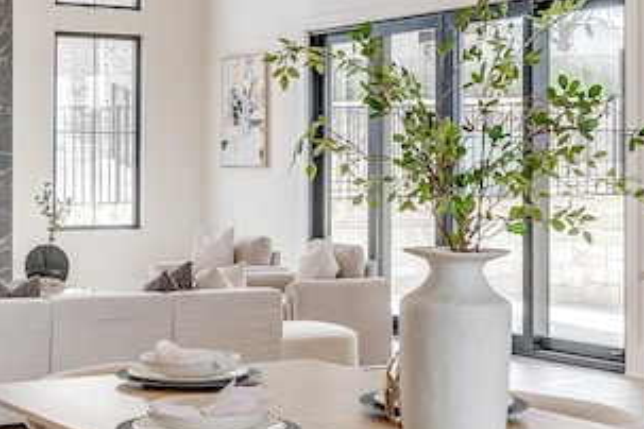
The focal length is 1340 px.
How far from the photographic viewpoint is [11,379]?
19.9 ft

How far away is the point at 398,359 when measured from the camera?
84.2 inches

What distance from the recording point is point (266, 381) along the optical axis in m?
2.78

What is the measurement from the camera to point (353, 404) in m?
2.54

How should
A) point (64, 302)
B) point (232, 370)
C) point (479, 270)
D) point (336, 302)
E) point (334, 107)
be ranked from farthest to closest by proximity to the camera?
1. point (334, 107)
2. point (336, 302)
3. point (64, 302)
4. point (232, 370)
5. point (479, 270)

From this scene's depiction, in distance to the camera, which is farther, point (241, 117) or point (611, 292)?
point (241, 117)

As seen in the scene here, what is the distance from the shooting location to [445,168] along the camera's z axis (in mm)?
2001

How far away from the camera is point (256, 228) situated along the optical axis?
38.0ft

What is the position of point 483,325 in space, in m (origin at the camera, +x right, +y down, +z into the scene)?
(0.23, 0.16, 1.97)

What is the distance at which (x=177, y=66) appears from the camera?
12.1 m

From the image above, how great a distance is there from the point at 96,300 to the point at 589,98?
4625mm

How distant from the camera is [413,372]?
2014 millimetres

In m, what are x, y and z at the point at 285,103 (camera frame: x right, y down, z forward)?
(-0.30, -0.93, 11.18)

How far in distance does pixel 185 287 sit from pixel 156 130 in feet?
18.0

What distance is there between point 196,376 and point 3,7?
28.6 feet

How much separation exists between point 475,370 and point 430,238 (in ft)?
25.4

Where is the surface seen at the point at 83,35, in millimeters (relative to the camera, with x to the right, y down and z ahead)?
(-2098, -1586, 11664)

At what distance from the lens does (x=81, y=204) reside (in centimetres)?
1179

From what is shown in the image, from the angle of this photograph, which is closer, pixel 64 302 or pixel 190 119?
pixel 64 302

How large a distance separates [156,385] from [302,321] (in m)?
4.98

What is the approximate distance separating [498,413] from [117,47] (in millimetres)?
10325

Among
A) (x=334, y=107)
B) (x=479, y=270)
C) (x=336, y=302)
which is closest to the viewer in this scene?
(x=479, y=270)

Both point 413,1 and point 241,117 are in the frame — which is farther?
point 241,117
